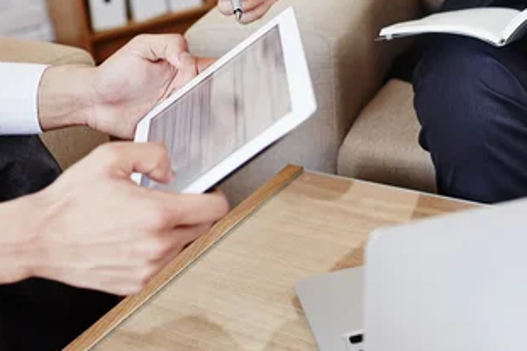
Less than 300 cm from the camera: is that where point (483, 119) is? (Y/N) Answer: Y.
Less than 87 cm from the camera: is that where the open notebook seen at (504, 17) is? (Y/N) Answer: N.
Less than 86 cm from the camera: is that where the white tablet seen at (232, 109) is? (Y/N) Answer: N.
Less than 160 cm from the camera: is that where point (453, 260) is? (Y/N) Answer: Y.
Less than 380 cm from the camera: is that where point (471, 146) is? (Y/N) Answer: Y.
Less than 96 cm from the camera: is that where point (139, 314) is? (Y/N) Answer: N.
